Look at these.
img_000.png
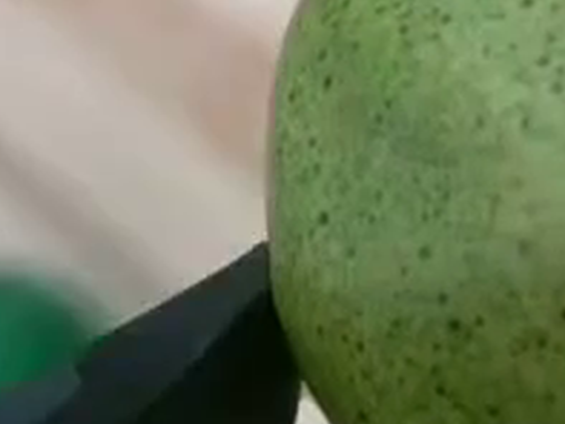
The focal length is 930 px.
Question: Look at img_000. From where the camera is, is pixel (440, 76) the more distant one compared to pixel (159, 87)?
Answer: Nope

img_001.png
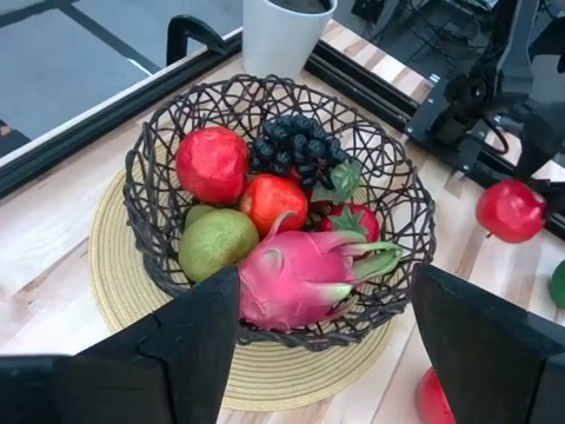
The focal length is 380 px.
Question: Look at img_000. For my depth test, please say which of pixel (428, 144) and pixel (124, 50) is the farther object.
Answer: pixel (124, 50)

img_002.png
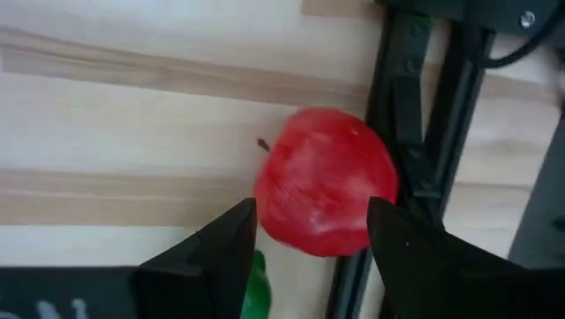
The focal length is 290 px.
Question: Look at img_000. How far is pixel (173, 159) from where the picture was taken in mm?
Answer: 334

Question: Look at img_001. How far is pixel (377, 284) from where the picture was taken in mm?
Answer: 413

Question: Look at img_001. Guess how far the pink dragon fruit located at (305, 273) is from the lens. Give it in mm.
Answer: 322

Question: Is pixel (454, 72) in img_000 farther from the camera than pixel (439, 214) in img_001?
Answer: Nope

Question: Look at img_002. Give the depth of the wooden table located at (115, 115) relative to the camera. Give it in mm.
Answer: 170

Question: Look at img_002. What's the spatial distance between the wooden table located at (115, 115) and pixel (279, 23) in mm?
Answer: 115

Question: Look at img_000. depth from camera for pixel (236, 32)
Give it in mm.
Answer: 326

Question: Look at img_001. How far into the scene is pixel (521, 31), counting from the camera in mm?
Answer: 483

